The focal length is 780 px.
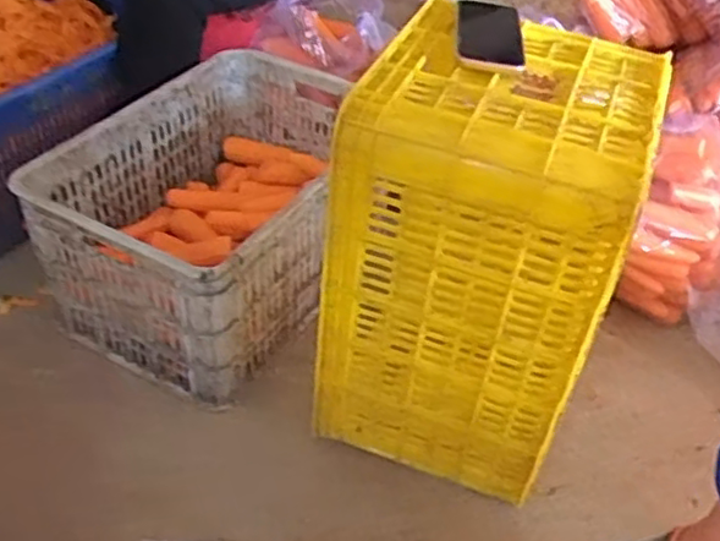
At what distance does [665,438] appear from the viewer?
114.3cm

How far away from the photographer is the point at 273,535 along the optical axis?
999mm

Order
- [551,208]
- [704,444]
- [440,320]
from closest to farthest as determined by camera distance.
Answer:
[551,208], [440,320], [704,444]

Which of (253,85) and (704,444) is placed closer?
(704,444)

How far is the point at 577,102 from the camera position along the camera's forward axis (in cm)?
81.2

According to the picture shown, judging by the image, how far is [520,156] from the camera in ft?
2.41

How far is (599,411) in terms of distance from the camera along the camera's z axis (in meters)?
1.18

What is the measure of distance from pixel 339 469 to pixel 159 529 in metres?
0.25

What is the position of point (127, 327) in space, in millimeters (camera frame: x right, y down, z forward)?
(-345, 84, 1172)

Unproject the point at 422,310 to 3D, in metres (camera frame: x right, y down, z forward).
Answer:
(0.070, 0.044, 0.874)

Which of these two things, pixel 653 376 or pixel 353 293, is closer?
pixel 353 293

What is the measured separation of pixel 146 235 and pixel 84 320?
0.17 meters

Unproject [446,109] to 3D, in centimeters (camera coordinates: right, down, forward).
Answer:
(8.7, -16.1, 78.1)

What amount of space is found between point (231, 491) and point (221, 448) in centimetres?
7.5

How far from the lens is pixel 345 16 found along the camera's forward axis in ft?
6.01

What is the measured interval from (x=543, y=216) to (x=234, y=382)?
578 millimetres

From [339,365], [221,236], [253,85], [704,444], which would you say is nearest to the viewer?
[339,365]

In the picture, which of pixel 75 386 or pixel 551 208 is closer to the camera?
pixel 551 208

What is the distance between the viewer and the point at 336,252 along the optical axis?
33.88 inches

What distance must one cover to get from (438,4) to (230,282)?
1.434 ft

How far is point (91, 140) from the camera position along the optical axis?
123.1cm

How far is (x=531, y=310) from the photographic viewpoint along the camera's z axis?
811mm

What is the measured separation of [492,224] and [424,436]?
14.28 inches
